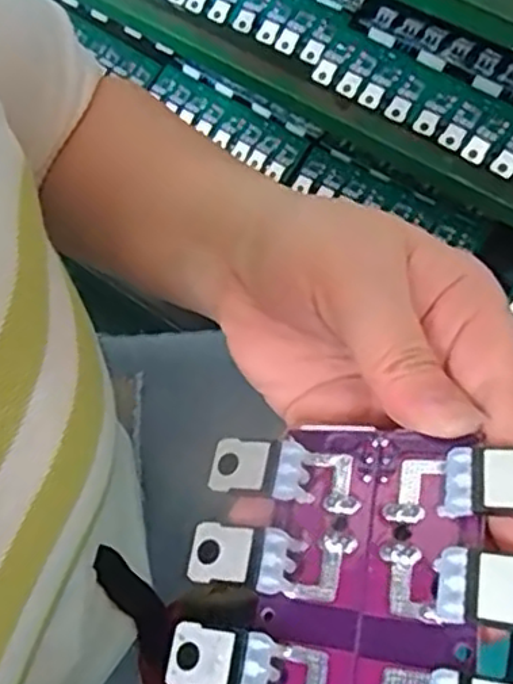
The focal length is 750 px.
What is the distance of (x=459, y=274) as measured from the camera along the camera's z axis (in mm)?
226

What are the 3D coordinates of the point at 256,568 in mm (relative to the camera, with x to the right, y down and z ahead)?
(-1, 57, 196)

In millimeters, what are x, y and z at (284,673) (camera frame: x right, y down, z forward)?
(6, 80, 189)

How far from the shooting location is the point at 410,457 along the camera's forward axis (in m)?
0.203

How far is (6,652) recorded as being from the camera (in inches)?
10.04

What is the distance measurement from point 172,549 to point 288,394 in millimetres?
340

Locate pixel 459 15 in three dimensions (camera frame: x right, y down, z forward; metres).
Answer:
(0.120, -0.196, 0.461)

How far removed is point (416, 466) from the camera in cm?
20.0

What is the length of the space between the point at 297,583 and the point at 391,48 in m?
0.520

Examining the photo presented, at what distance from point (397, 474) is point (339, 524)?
0.065 ft

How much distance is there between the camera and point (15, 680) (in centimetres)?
26.6

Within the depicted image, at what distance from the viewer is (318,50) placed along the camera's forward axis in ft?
2.033

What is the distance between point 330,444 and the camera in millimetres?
212

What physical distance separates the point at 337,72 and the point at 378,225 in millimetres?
419

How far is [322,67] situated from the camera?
2.014ft

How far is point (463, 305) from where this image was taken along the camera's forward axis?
220mm
